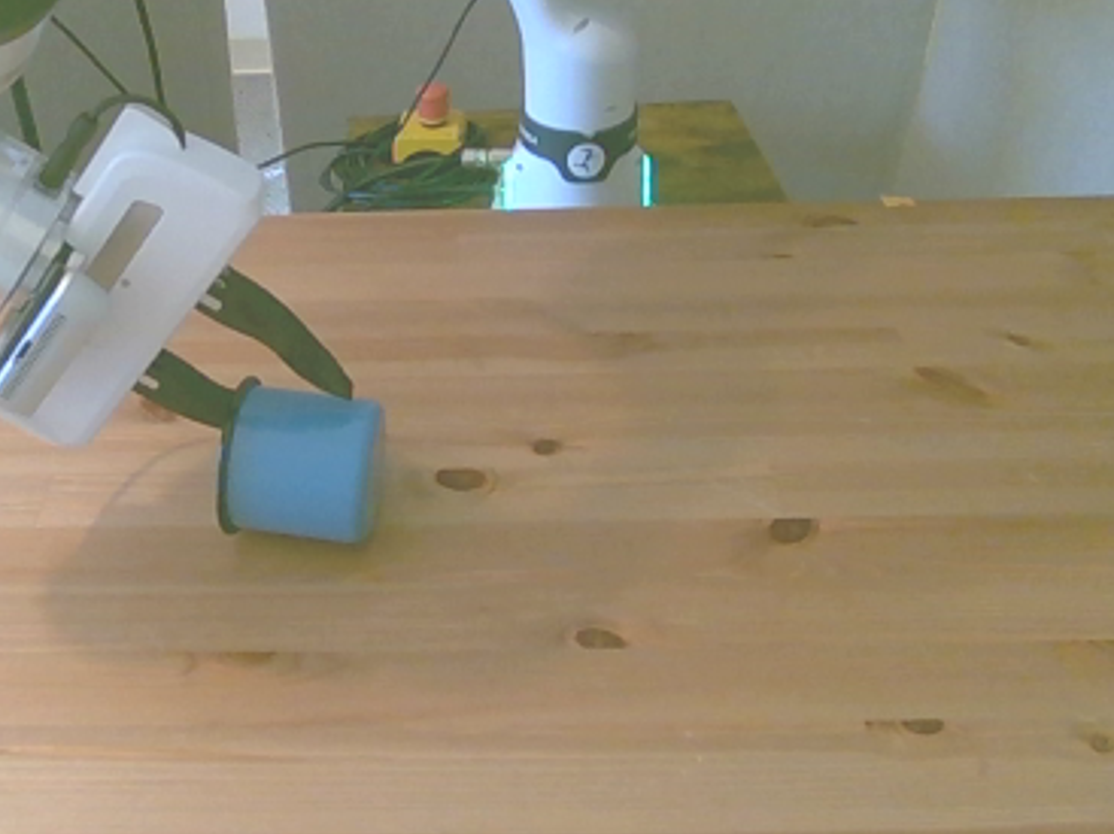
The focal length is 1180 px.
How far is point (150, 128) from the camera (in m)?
0.542
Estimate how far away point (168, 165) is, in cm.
53.8
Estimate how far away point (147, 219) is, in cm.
55.7
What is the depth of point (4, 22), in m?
0.497
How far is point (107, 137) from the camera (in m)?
0.545
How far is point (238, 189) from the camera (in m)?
0.552
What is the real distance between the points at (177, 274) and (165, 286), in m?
0.010
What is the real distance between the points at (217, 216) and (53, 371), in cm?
13.6
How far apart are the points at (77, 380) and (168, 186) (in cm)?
13.4
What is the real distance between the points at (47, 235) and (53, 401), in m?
0.106
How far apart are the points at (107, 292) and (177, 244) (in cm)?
4.8
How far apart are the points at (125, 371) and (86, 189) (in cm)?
10.9
